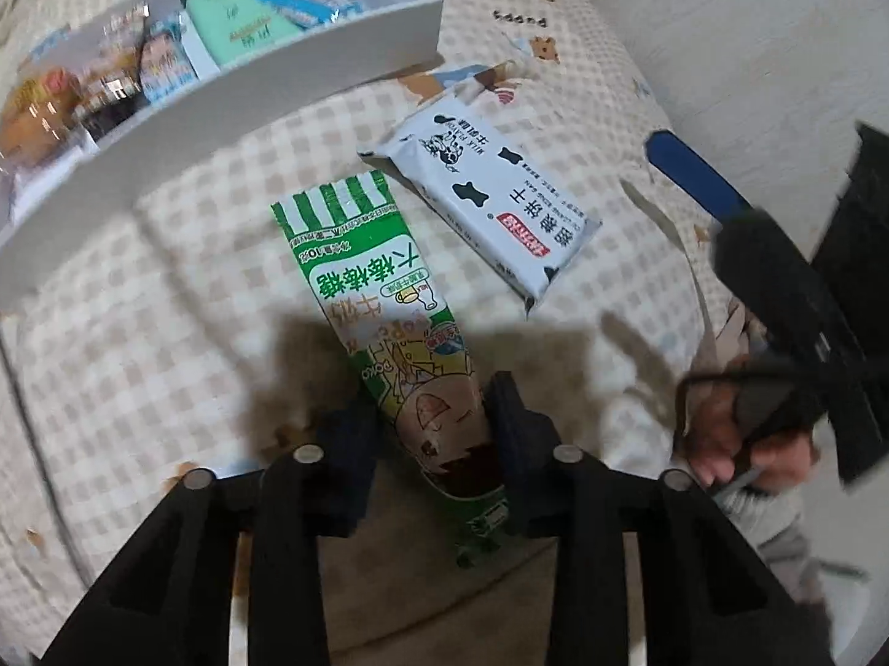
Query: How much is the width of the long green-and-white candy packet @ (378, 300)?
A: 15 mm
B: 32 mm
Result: B
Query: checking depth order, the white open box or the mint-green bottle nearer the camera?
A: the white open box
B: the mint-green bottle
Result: A
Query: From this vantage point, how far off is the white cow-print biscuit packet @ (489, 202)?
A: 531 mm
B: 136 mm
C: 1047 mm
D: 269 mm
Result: B
